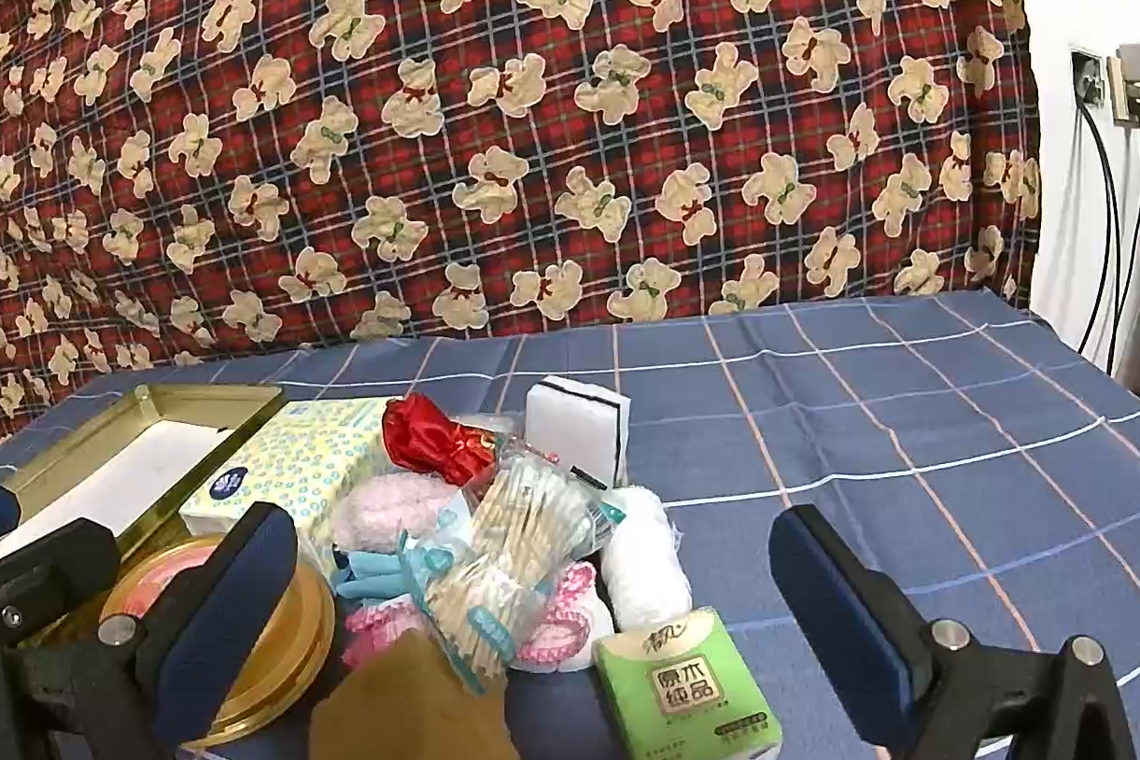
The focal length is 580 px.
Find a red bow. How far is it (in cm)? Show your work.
Pixel: (430, 436)
Opposite edges: (427, 474), (447, 415)
Apparent span = sqrt((447 - 427)^2 + (474 - 415)^2) = 62 px
Physical span: about 2.8 cm
Depth = focal length * physical span / apparent span = 580 * 2.8 / 62 = 26.2 cm
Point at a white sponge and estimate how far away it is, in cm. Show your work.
Pixel: (577, 436)
Opposite edges: (524, 419), (627, 442)
Apparent span = sqrt((627 - 524)^2 + (442 - 419)^2) = 106 px
Physical span: about 5.9 cm
Depth = focal length * physical span / apparent span = 580 * 5.9 / 106 = 32.3 cm
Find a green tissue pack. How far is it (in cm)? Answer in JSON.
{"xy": [688, 704], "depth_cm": 15.8}
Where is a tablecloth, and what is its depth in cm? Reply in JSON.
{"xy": [992, 446], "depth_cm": 27.8}
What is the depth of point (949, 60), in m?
0.429
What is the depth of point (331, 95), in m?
0.485
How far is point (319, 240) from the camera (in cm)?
55.0
